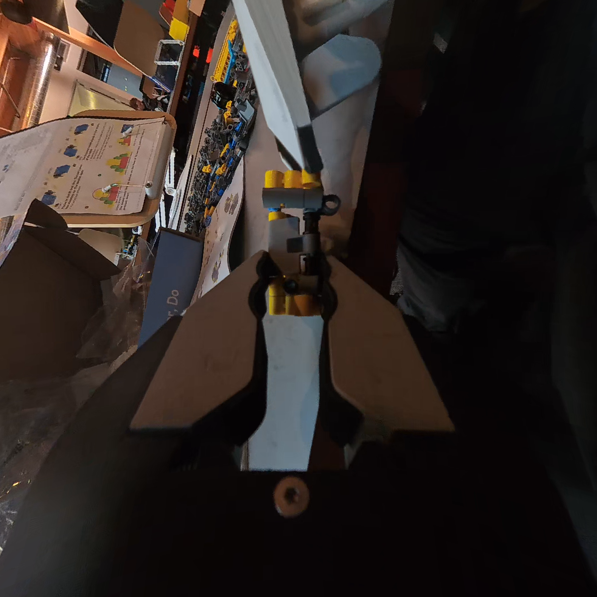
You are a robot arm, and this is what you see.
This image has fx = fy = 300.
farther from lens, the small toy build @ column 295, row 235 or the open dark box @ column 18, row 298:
The open dark box
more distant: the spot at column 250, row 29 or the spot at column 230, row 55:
The spot at column 230, row 55
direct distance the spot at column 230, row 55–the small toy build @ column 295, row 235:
520 millimeters
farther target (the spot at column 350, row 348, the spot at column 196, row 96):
The spot at column 196, row 96
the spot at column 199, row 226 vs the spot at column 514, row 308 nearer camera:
The spot at column 514, row 308
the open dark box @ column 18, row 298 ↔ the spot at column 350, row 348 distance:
393 millimeters
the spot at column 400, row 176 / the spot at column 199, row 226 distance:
346 millimeters
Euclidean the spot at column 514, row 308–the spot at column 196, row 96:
2296 millimeters
